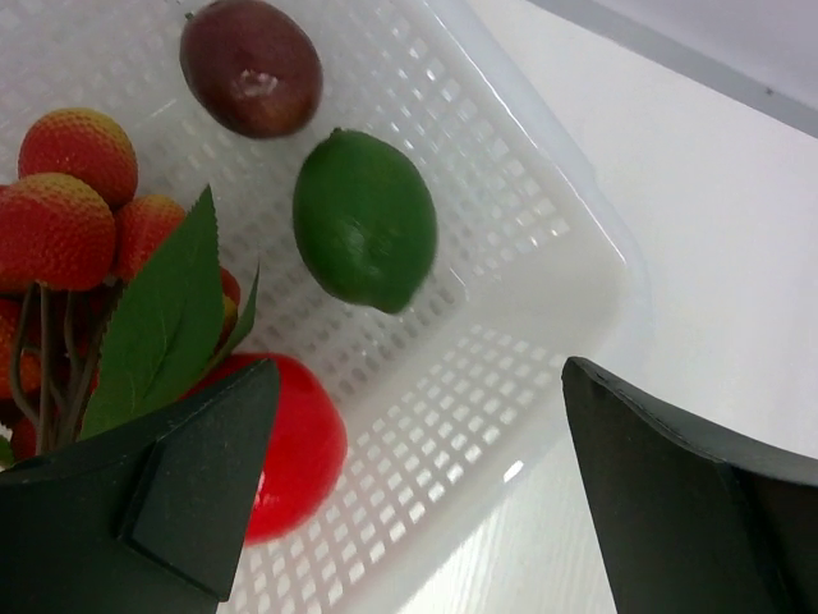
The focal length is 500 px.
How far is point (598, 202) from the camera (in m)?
0.197
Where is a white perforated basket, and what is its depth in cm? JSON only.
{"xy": [513, 296], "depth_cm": 24.8}
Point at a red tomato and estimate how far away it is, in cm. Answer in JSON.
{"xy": [299, 441], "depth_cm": 19.4}
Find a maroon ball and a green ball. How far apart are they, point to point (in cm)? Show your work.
Maroon ball: at (251, 68), depth: about 21.2 cm
Green ball: at (367, 219), depth: about 21.1 cm
Offset in the image plane: about 8.2 cm
Depth offset = 21.2 - 21.1 = 0.1 cm
Distance = sqrt(offset in the image plane^2 + depth offset^2) = sqrt(8.2^2 + 0.1^2) = 8.2 cm
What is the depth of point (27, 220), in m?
0.155
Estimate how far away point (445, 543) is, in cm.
17.8
